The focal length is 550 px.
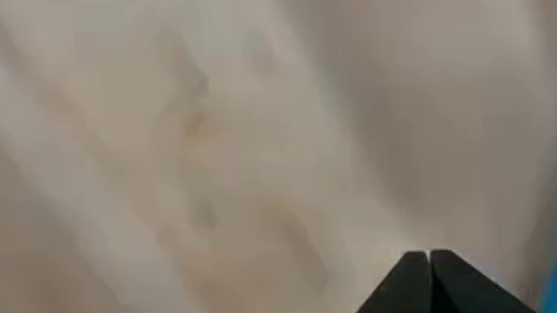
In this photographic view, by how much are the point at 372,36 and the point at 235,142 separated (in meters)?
0.033

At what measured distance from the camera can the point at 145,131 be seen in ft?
0.355

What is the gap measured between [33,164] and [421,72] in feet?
0.243

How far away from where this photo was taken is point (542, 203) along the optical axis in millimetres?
113

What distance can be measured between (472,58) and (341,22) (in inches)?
1.05

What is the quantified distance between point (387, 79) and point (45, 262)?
75 mm

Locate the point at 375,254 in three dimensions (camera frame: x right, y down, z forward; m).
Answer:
(0.021, 0.021, 0.116)

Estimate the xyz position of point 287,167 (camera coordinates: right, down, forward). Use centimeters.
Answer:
(0.2, 0.2, 11.0)

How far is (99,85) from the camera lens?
106 mm

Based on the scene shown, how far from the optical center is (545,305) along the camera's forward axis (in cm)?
12.0

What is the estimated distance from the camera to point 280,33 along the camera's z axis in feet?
0.336

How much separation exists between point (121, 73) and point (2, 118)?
2.2cm

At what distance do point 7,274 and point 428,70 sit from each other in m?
0.091

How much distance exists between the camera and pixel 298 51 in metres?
0.104

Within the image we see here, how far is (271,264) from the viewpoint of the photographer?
11.6cm

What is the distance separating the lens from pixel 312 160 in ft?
0.360

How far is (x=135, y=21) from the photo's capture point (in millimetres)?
102

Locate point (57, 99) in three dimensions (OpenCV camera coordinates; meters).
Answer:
(-0.038, -0.010, 0.106)
